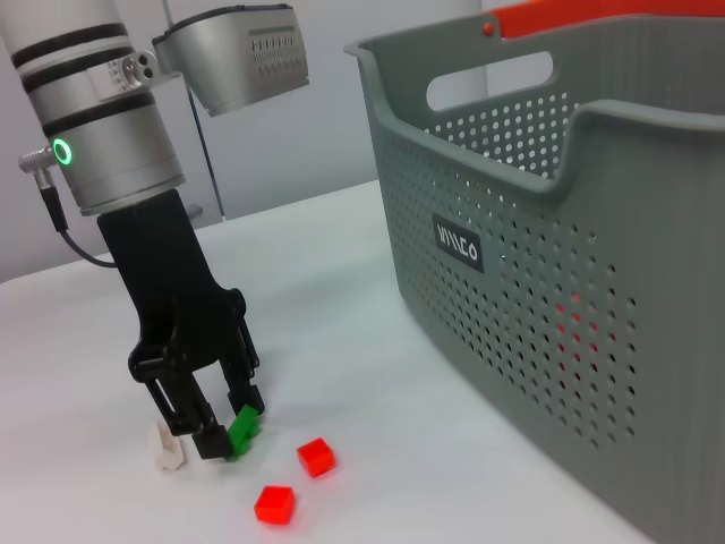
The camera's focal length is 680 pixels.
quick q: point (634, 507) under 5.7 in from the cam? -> no
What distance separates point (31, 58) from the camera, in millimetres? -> 316 mm
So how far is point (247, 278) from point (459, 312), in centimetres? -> 28.3 cm
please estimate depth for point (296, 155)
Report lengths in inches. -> 33.0 in
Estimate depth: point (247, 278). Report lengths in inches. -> 25.0 in
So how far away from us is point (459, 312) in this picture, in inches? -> 16.1 in
